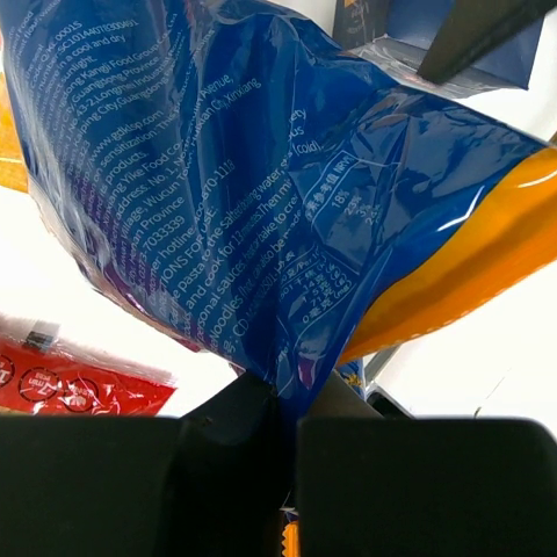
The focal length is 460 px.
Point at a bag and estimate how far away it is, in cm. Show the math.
Location: (248, 187)
Edges: (204, 348), (346, 57)
Size in pixels = sqrt((346 - 204)^2 + (348 - 57)^2) = 324 px
True size: about 7.7 cm
Distance from the camera = focal length * true size / size in pixels = 460 * 7.7 / 324 = 10.9 cm
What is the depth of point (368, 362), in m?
0.43
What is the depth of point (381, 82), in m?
0.11
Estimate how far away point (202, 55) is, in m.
0.12
